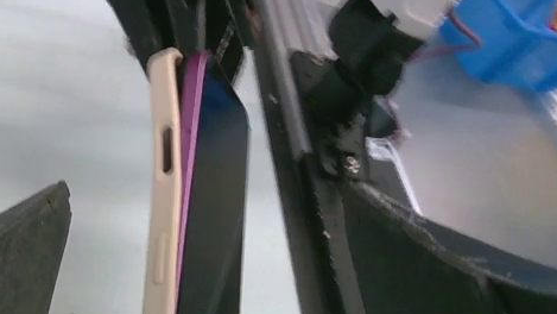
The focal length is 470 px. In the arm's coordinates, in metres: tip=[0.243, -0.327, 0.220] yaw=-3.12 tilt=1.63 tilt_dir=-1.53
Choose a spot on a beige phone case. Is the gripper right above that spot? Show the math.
Beige phone case: at (160, 288)
Spot straight below the gripper: (188, 219)
Error right in the image: about -0.008 m
Error up in the image: about -0.024 m
Image right, in the arm's axes = (cos(yaw), sin(yaw)) = (cos(-3.12), sin(-3.12)) = (-1.000, -0.022)
Image up, in the arm's axes = (-sin(yaw), cos(yaw)) = (0.022, -1.000)
Move = error right * image right + error up * image up = -0.008 * (-1.000, -0.022) + (-0.024) * (0.022, -1.000) = (0.007, 0.024) m
New position = tip + move = (0.243, -0.327) + (0.007, 0.024) = (0.250, -0.303) m
Distance to move = sqrt(0.007^2 + 0.024^2) = 0.025 m
Lined up (within 0.02 m)? 0.025 >= 0.02, so no
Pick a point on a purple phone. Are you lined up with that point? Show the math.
Purple phone: at (197, 64)
Spot straight below the gripper: (188, 219)
Error right in the image: about -0.001 m
Error up in the image: about 0.070 m
Image right, in the arm's axes = (cos(yaw), sin(yaw)) = (cos(-3.12), sin(-3.12)) = (-1.000, -0.022)
Image up, in the arm's axes = (-sin(yaw), cos(yaw)) = (0.022, -1.000)
Move = error right * image right + error up * image up = -0.001 * (-1.000, -0.022) + 0.070 * (0.022, -1.000) = (0.003, -0.070) m
New position = tip + move = (0.243, -0.327) + (0.003, -0.070) = (0.246, -0.397) m
Distance to move = sqrt(0.003^2 + (-0.070)^2) = 0.070 m
Lined up (within 0.02 m)? 0.070 >= 0.02, so no
